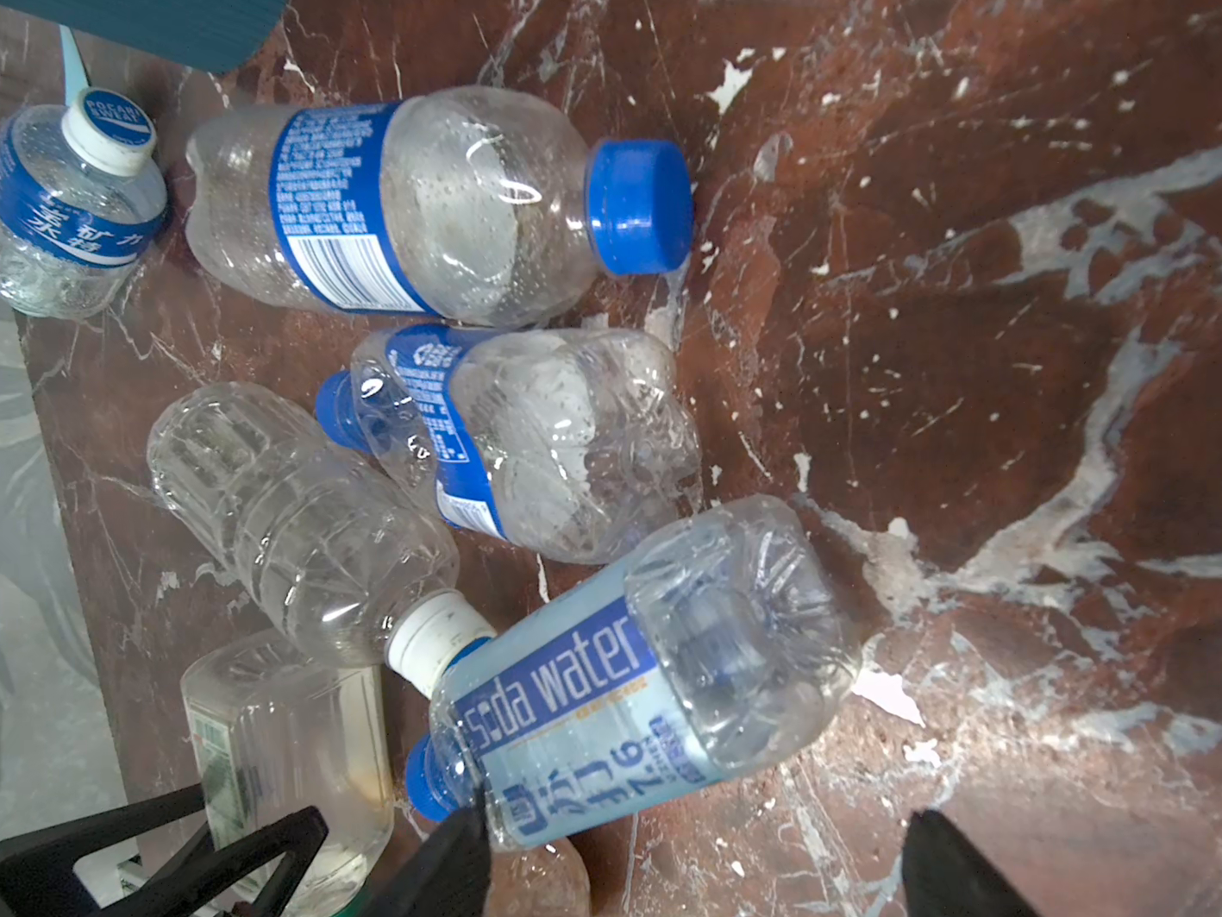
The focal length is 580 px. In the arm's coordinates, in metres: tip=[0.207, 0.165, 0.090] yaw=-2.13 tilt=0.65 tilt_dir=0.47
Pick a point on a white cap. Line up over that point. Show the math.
White cap: pixel (442, 625)
Going straight down, the gripper lands at: (756, 754)
Offset right in the image ≈ -0.122 m
Offset up in the image ≈ -0.002 m
Image right, in the arm's axes = (cos(yaw), sin(yaw)) = (cos(-2.13), sin(-2.13)) = (-0.531, -0.848)
Image up, in the arm's axes = (-sin(yaw), cos(yaw)) = (0.848, -0.531)
Move = offset right × image right + offset up × image up = -0.122 × (-0.531, -0.848) + (-0.002) × (0.848, -0.531) = (0.063, 0.105) m
Target = tip + move = (0.207, 0.165) + (0.063, 0.105) = (0.270, 0.270) m
Distance to move = √(0.063² + 0.105²) = 0.122 m
Lined up before the move (within 0.02 m)? 0.122 ≥ 0.02, so no
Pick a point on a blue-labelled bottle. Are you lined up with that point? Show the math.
Blue-labelled bottle: pixel (684, 668)
Going straight down, the gripper lands at: (756, 754)
Offset right in the image ≈ -0.015 m
Offset up in the image ≈ 0.016 m
Image right, in the arm's axes = (cos(yaw), sin(yaw)) = (cos(-2.13), sin(-2.13)) = (-0.531, -0.848)
Image up, in the arm's axes = (-sin(yaw), cos(yaw)) = (0.848, -0.531)
Move = offset right × image right + offset up × image up = -0.015 × (-0.531, -0.848) + 0.016 × (0.848, -0.531) = (0.022, 0.004) m
Target = tip + move = (0.207, 0.165) + (0.022, 0.004) = (0.229, 0.169) m
Distance to move = √(0.022² + 0.004²) = 0.022 m
Lined up (within 0.02 m)? 0.022 ≥ 0.02, so no
